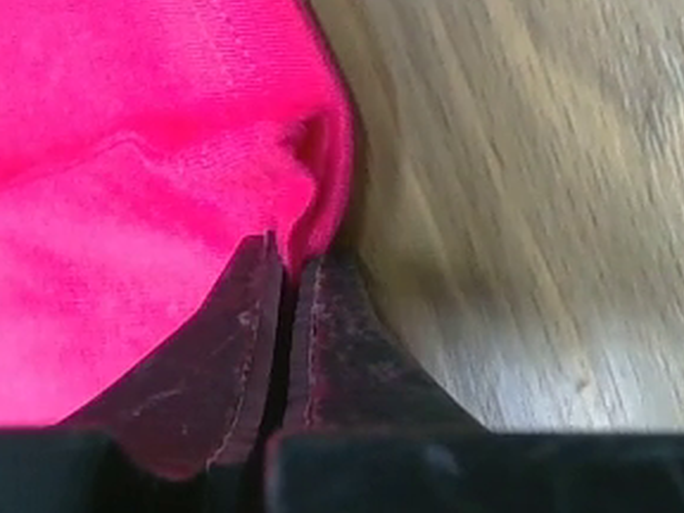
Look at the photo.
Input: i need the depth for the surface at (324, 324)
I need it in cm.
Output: 10.4
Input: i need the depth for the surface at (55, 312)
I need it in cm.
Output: 16.7
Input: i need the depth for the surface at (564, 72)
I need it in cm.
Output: 13.2
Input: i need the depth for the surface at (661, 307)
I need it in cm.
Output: 14.2
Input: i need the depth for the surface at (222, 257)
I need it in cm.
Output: 15.1
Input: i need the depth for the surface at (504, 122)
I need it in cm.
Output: 13.7
